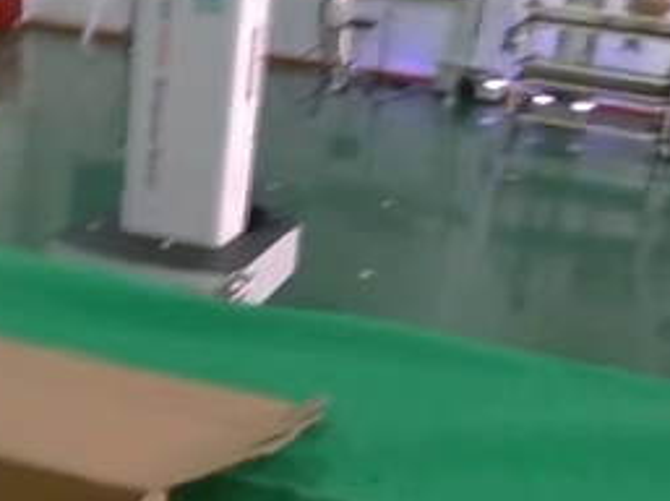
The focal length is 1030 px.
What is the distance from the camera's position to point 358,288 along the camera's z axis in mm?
3234

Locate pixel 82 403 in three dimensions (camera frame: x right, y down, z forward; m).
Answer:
(-0.153, 0.093, 0.609)

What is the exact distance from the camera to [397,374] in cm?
69.9

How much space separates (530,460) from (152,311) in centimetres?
31.7

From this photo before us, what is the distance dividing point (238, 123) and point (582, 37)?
12.781 ft

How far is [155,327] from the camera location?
74.8cm

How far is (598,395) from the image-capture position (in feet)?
2.300

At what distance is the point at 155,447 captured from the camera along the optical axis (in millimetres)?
525

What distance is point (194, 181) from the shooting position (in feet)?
8.570

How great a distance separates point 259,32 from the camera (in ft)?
8.633

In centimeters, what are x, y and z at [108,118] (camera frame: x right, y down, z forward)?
(-112.4, -64.5, 507.3)

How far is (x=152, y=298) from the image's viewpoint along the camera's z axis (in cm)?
79.1

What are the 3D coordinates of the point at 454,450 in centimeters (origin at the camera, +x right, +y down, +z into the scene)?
(7.0, 11.8, 60.1)

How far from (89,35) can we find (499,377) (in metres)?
6.440

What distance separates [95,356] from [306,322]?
0.166 meters

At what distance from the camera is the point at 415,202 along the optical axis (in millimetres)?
4243
